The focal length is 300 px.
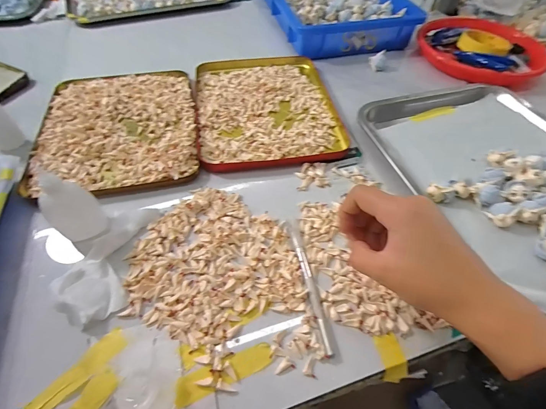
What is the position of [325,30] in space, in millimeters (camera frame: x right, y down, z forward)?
(89, -297, 511)

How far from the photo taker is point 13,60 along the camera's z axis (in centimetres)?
53.6

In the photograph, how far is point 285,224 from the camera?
32.9cm

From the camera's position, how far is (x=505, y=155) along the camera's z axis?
37.4cm

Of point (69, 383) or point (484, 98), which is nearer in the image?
point (69, 383)

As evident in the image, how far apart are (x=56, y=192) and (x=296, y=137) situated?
27.5 centimetres

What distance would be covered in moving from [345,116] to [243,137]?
6.07 inches

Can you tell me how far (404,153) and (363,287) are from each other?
0.669 ft

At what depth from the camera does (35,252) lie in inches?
11.97

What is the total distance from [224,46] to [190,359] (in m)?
0.73

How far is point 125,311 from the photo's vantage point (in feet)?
0.90

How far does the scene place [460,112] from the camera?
458 mm

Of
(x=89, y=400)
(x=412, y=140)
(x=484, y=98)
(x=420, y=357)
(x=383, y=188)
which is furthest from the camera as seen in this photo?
(x=484, y=98)

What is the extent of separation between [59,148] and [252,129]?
9.68 inches

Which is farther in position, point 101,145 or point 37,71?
point 37,71

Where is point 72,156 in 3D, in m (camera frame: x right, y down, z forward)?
(-0.245, -0.058, 0.368)

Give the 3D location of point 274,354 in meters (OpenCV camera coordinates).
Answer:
(0.001, 0.126, 0.253)

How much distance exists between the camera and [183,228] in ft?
1.06

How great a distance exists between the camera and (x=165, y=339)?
25.8cm

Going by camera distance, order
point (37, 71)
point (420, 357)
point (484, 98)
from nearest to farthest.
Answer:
point (420, 357) → point (484, 98) → point (37, 71)

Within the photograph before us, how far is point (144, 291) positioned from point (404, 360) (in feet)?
0.79

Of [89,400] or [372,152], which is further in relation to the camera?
[372,152]

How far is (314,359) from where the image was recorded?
25.1cm
